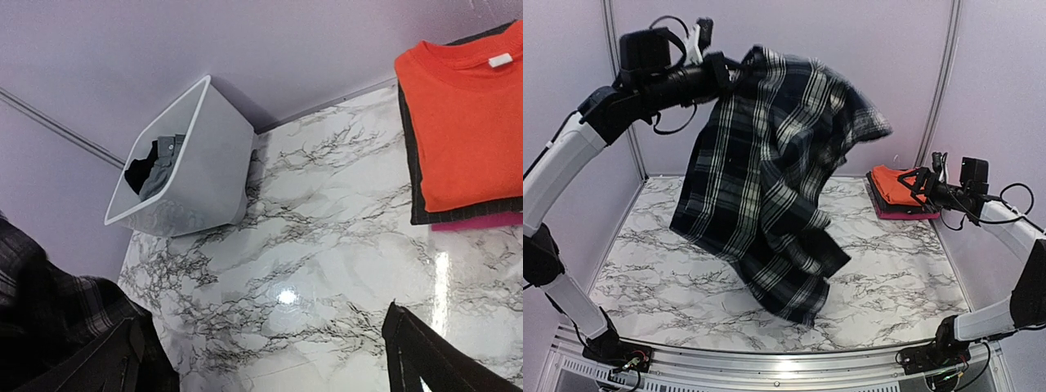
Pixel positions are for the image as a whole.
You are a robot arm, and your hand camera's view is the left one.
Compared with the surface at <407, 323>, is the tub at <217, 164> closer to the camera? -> No.
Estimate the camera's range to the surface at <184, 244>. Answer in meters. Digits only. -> 0.627
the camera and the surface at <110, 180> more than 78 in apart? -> No.
